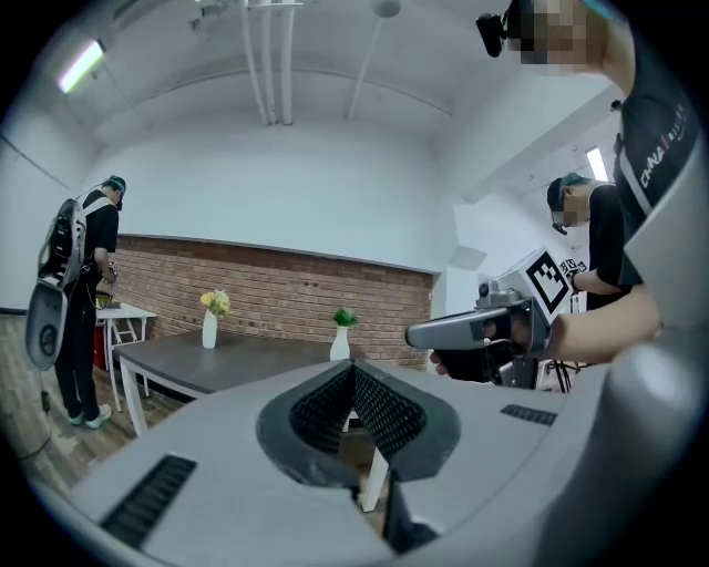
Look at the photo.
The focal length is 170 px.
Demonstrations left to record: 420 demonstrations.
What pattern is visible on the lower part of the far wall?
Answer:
The lower part of the far wall has a brick pattern.
What's the range from the camera to point [343, 266]? Roughly is fine.
Answer:
approximately 138 cm
From the camera's viewpoint, is point [478, 176] closer in than the green plant at [343, 320]?
Answer:
no
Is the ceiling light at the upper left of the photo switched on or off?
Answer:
The ceiling light at the upper left is switched on.
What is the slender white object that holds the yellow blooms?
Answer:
The slender white object is a vase.
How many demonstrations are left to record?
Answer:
There are 420 demonstrations left to record.
Which is at a greater distance from the camera, the yellow flowers at [214, 303] or point [299, 315]?
Answer:
point [299, 315]
